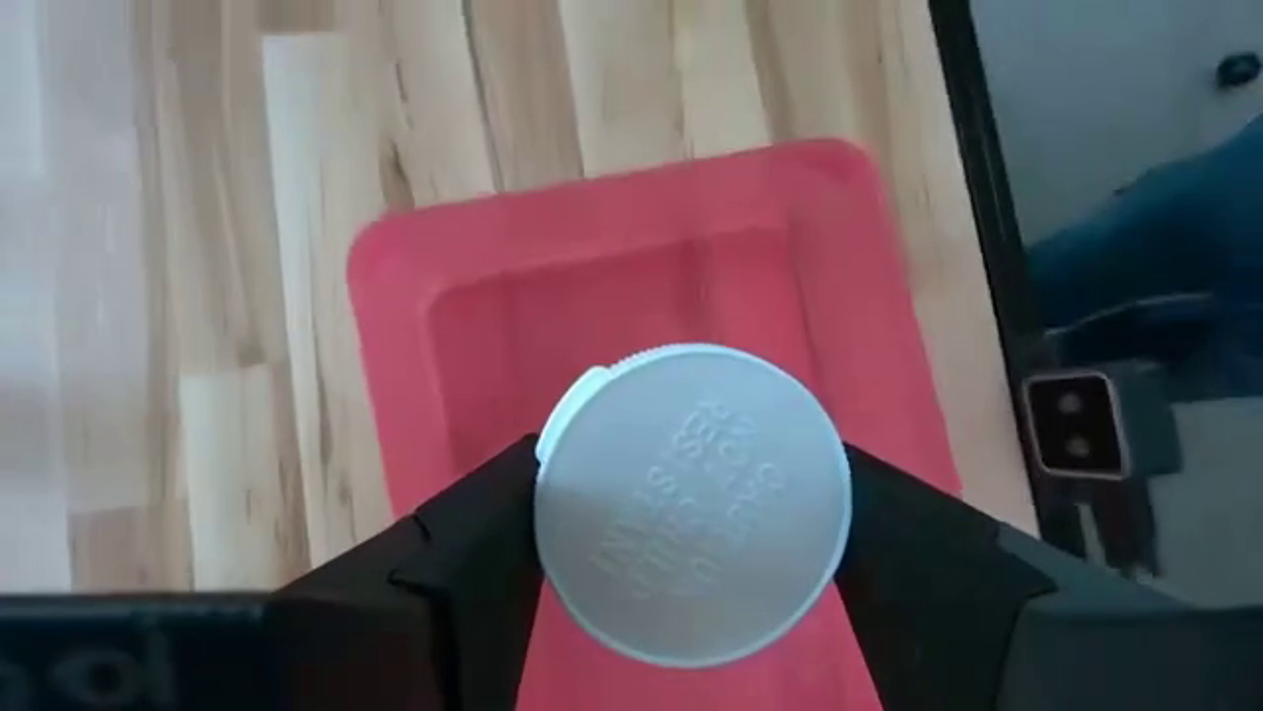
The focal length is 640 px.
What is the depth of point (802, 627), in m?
0.273
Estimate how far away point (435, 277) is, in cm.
27.2
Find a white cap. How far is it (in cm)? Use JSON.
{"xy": [695, 486], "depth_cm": 8.8}
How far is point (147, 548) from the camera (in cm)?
24.8
